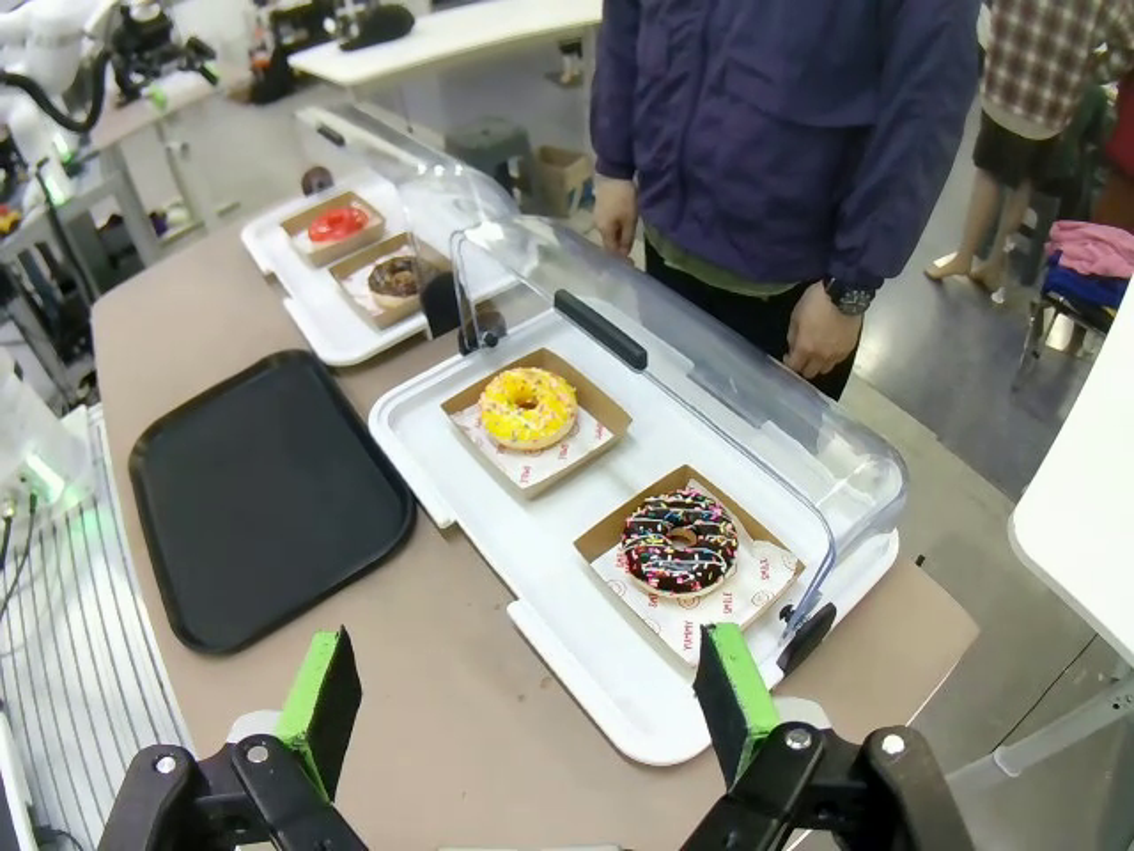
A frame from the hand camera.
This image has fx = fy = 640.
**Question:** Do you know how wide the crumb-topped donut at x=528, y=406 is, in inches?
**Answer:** I'd say 3.6 in.

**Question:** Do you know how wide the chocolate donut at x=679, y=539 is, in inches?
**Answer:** I'd say 3.6 in.

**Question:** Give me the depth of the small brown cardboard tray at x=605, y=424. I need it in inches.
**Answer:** Around 24.2 in.

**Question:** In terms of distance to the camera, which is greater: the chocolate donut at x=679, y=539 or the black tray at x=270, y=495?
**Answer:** The black tray sits farther back.

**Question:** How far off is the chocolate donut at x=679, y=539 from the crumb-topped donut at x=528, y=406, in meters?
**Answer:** I'd say 0.208 m.

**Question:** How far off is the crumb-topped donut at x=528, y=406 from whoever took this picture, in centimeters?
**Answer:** Around 62.0 cm.

